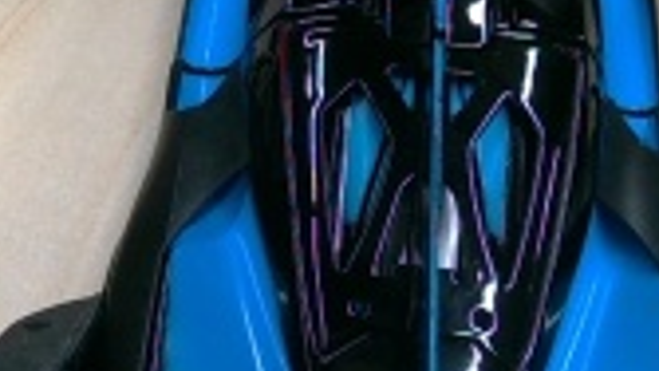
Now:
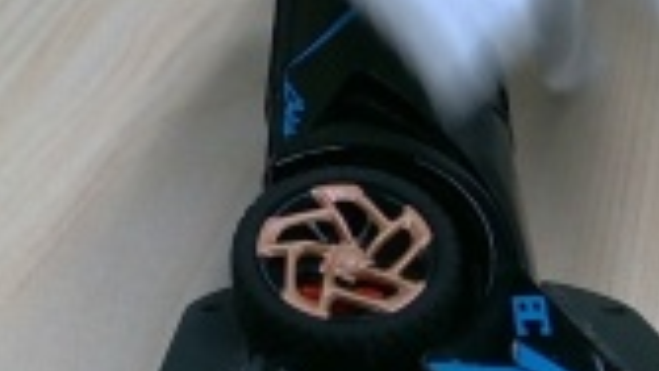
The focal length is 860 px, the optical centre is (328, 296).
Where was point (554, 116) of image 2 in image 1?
out of view
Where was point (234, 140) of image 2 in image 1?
out of view
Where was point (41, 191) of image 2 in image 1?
out of view
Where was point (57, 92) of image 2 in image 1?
out of view
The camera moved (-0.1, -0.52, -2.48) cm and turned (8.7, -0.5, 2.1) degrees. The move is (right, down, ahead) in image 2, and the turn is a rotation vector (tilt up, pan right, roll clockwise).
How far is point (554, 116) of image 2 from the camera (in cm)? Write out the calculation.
Match in image 1: out of view, so can't triangulate
Estimated depth ≈ 18.7 cm
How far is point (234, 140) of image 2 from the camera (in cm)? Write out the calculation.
Match in image 1: out of view, so can't triangulate
Estimated depth ≈ 18.1 cm
